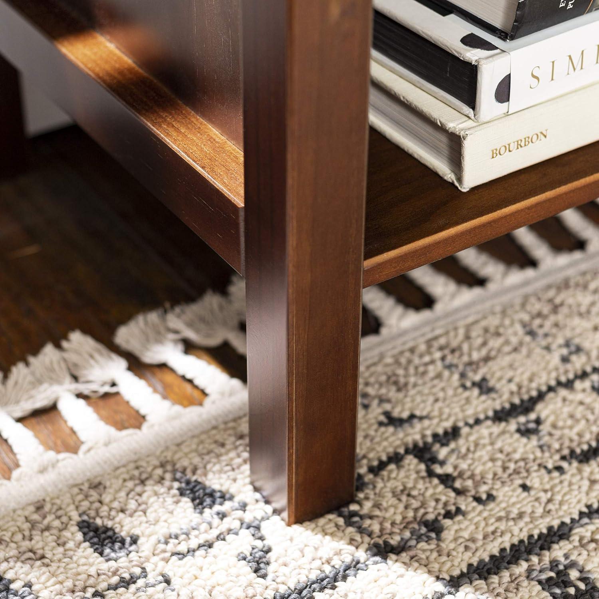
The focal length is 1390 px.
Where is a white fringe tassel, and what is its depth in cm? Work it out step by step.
Pixel: (172, 354)
Opposite edges: (125, 324), (235, 393)
Size in the image = √((235 - 125)² + (393 - 324)²) = 130 px
Actual size ≈ 8.3 cm
Depth = focal length · actual size / size in the image = 1390 · 8.3 / 130 = 88.7 cm
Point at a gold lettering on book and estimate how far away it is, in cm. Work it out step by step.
Pixel: (518, 143)
Opposite edges: (490, 154), (548, 131)
Size in the image = √((548 - 490)² + (154 - 131)²) = 62 px
Actual size ≈ 3.3 cm
Depth = focal length · actual size / size in the image = 1390 · 3.3 / 62 = 74.0 cm
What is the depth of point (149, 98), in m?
0.765
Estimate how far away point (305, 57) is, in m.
0.627
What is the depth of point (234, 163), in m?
0.717
